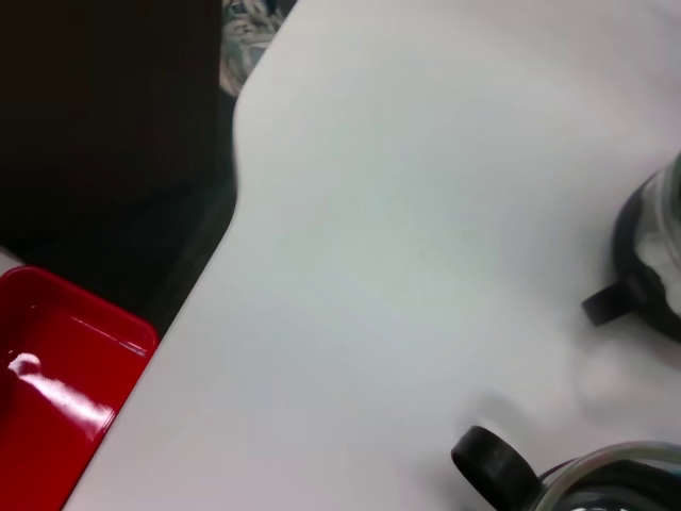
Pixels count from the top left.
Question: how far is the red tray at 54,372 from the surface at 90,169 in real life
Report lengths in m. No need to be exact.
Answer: 0.32 m

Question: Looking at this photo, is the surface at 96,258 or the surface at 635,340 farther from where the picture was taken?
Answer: The surface at 96,258

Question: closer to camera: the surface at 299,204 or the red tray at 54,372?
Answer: The surface at 299,204

